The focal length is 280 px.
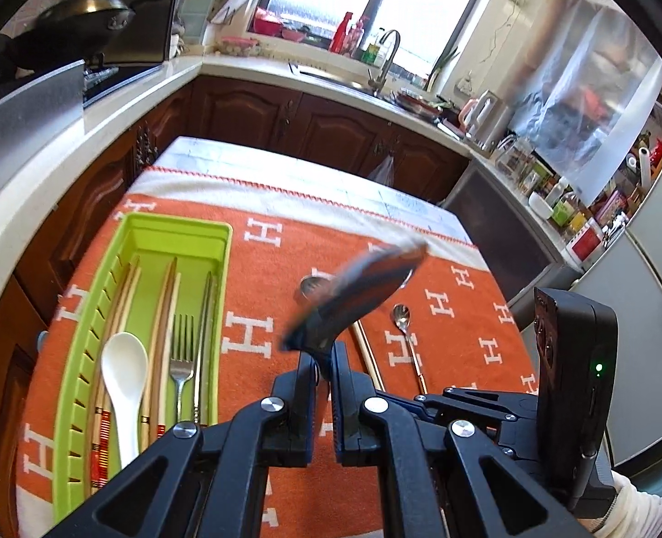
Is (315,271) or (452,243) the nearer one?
(315,271)

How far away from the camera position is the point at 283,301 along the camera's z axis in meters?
0.291

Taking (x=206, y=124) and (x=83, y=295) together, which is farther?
(x=206, y=124)

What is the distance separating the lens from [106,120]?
247mm

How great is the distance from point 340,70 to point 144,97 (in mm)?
1143

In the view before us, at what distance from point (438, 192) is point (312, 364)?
1235 mm

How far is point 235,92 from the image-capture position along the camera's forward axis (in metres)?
0.731

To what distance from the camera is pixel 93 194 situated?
29.8cm

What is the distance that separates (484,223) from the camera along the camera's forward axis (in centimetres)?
94.4

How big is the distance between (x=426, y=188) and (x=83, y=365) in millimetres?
1247

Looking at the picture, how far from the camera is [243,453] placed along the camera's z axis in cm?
5.6

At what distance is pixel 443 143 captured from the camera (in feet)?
3.242

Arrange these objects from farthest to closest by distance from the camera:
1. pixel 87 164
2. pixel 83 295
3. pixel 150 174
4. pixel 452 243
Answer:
pixel 452 243 > pixel 150 174 > pixel 87 164 > pixel 83 295

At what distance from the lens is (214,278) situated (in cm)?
27.1

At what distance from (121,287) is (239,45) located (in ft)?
3.652

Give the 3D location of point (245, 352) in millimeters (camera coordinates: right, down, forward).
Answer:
(-76, 74, 236)

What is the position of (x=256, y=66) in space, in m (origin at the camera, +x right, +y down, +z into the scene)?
(-0.239, -0.684, 0.743)

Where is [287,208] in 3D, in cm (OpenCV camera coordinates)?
(-6.3, -8.8, 40.0)

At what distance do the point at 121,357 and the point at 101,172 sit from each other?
1.029ft

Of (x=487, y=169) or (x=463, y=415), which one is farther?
(x=487, y=169)

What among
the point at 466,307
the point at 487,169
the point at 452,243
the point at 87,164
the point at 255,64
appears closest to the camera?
the point at 87,164

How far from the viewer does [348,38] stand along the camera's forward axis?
1066mm

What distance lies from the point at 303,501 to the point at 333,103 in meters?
0.990
